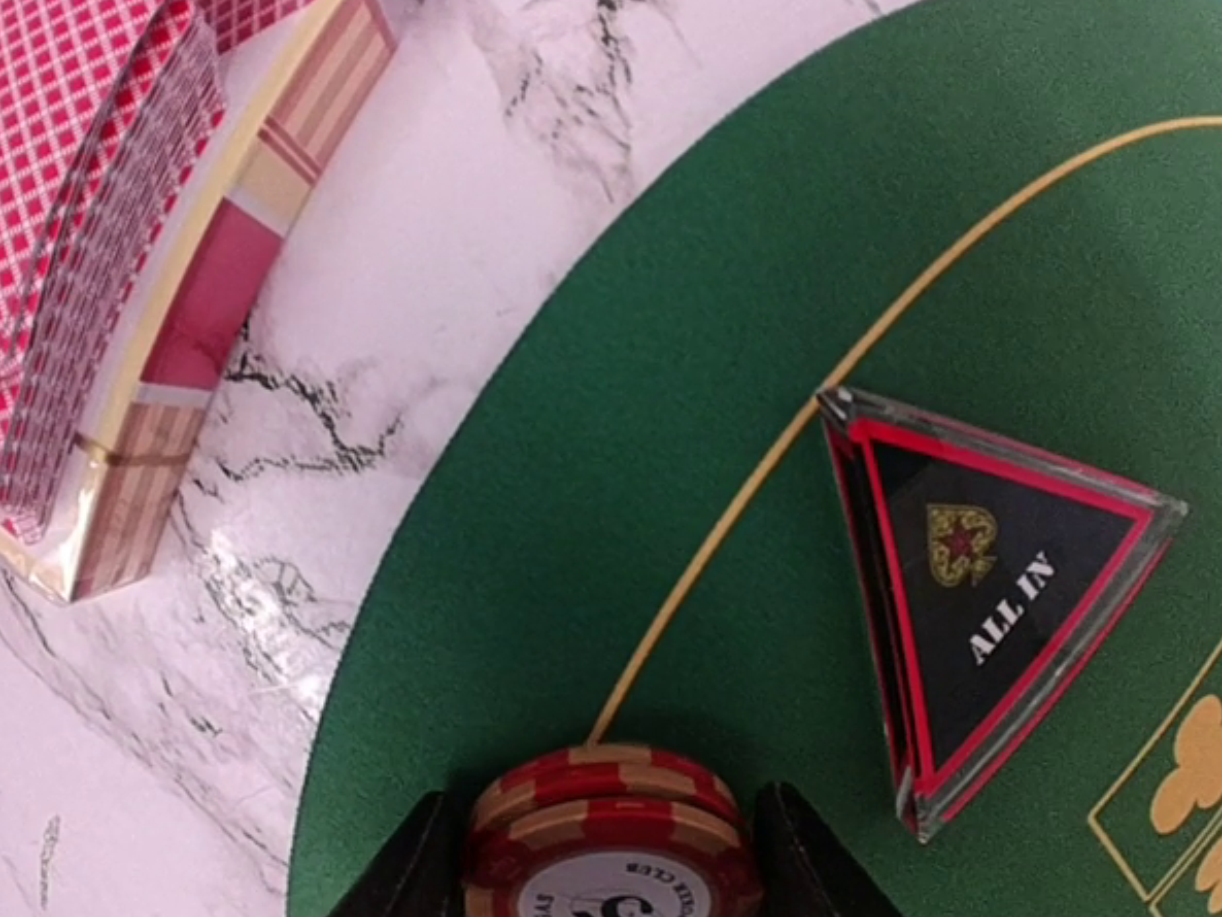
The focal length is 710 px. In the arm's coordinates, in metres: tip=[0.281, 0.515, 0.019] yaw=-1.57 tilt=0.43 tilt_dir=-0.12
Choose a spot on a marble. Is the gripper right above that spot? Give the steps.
Marble: at (139, 720)
Spot straight below the gripper: (609, 826)
Error right in the picture ≈ -0.076 m
Error up in the picture ≈ 0.011 m
Picture right, in the arm's axes = (cos(yaw), sin(yaw)) = (cos(-1.57), sin(-1.57)) = (0.001, -1.000)
Picture up, in the arm's axes = (-sin(yaw), cos(yaw)) = (1.000, 0.001)
Move = error right × picture right + error up × picture up = -0.076 × (0.001, -1.000) + 0.011 × (1.000, 0.001) = (0.011, 0.076) m
Target = tip + move = (0.281, 0.515) + (0.011, 0.076) = (0.292, 0.591) m
Length of the move = √(0.011² + 0.076²) = 0.077 m
Lined up (within 0.02 m)? 0.077 ≥ 0.02, so no
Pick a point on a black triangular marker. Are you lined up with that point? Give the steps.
Black triangular marker: at (1004, 553)
Spot straight below the gripper: (609, 826)
Error right in the picture ≈ 0.058 m
Error up in the picture ≈ 0.039 m
Picture right, in the arm's axes = (cos(yaw), sin(yaw)) = (cos(-1.57), sin(-1.57)) = (0.001, -1.000)
Picture up, in the arm's axes = (-sin(yaw), cos(yaw)) = (1.000, 0.001)
Move = error right × picture right + error up × picture up = 0.058 × (0.001, -1.000) + 0.039 × (1.000, 0.001) = (0.039, -0.058) m
Target = tip + move = (0.281, 0.515) + (0.039, -0.058) = (0.320, 0.457) m
Length of the move = √(0.039² + (-0.058)²) = 0.070 m
Lined up (within 0.02 m)? 0.070 ≥ 0.02, so no
